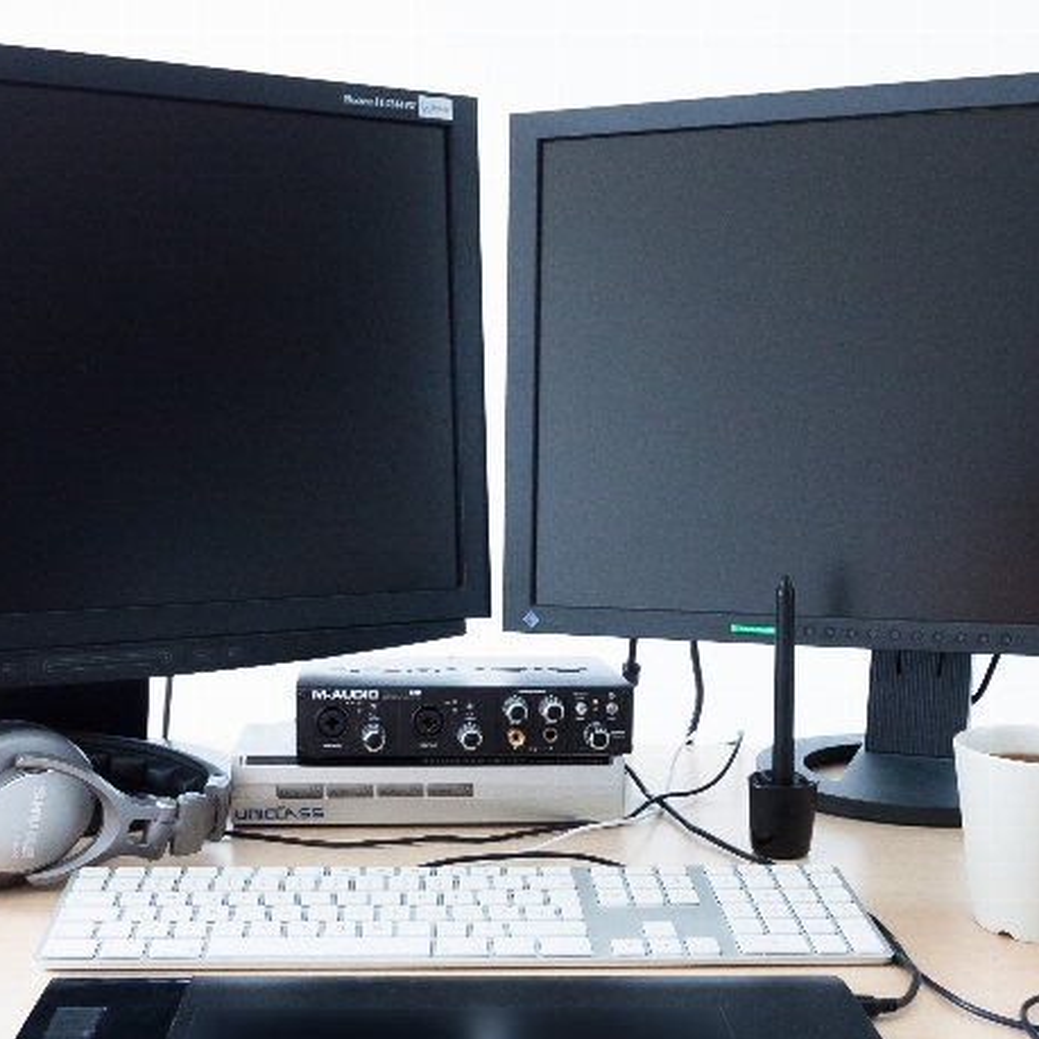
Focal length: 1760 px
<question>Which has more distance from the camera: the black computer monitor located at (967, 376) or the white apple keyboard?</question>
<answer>the black computer monitor</answer>
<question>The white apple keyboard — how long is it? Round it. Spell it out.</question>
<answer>forty-three centimetres</answer>
